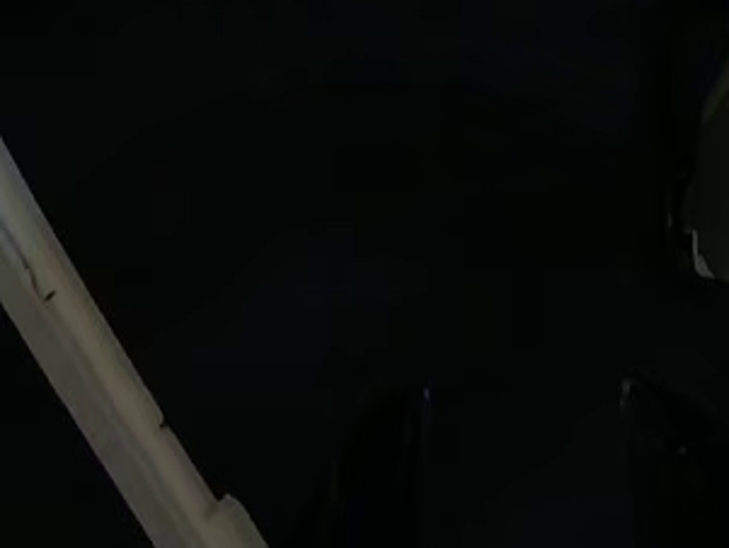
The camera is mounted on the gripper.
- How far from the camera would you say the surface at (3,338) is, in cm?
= 65.3
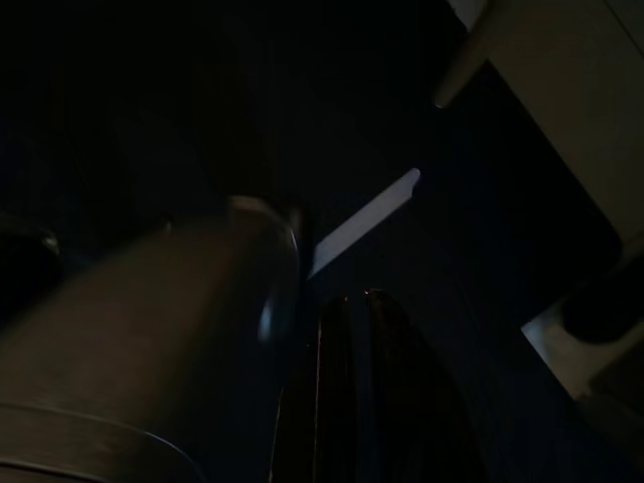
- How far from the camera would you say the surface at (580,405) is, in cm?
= 62.9
